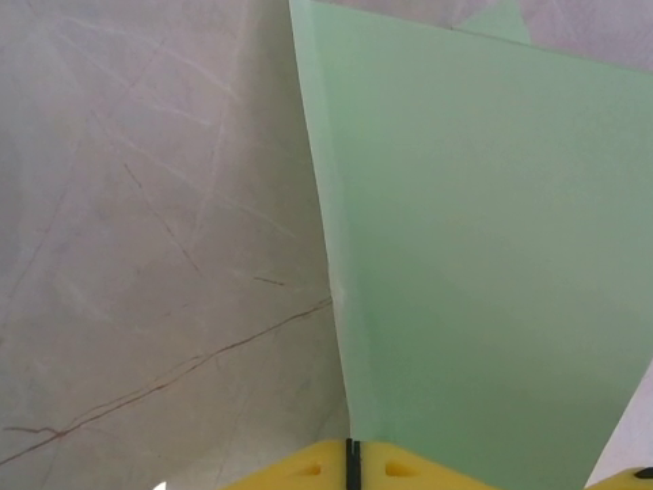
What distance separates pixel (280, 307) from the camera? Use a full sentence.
From the viewpoint of this photo, pixel (280, 307) is 10.9cm away.
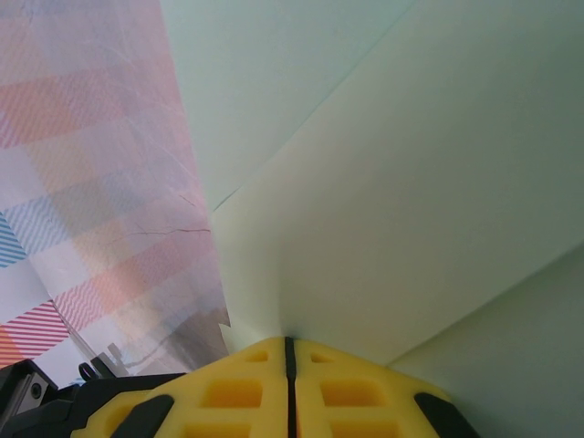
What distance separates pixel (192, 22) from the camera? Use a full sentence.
From the viewpoint of this photo, pixel (192, 22) is 6.6cm away.
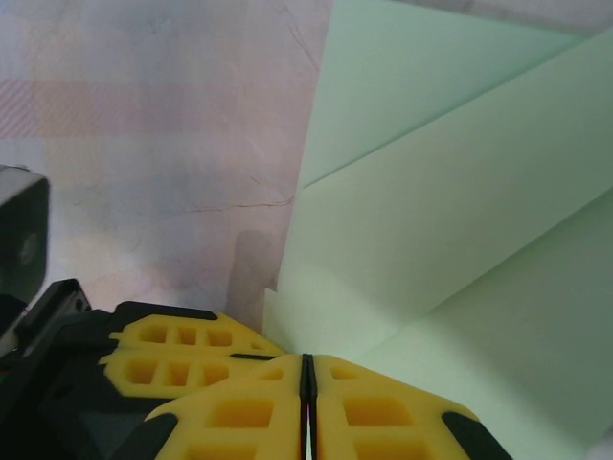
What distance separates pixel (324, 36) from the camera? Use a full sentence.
From the viewpoint of this photo, pixel (324, 36) is 10.4cm away.
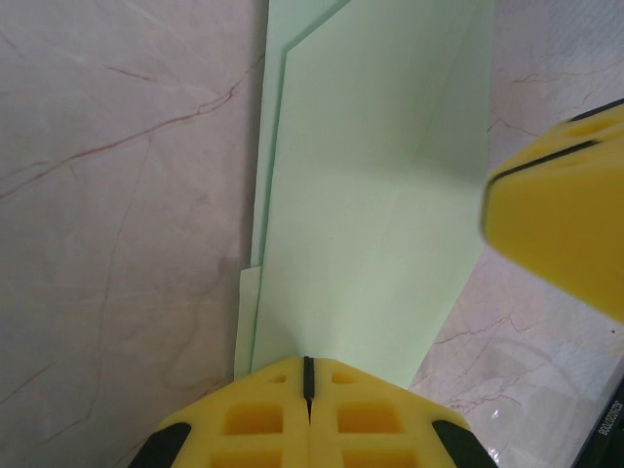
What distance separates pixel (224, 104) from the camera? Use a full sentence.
From the viewpoint of this photo, pixel (224, 104) is 7.5cm away.
